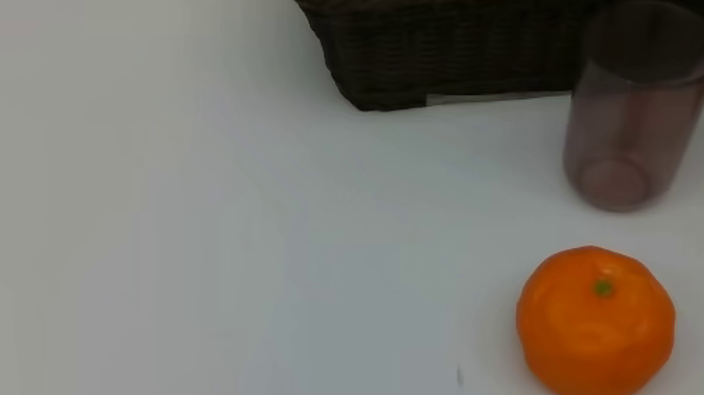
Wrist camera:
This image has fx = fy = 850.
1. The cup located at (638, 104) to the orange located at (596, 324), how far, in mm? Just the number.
118
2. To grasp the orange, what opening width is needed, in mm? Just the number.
74
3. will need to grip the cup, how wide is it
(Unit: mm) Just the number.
66
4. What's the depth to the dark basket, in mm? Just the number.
514
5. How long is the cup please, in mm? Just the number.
115
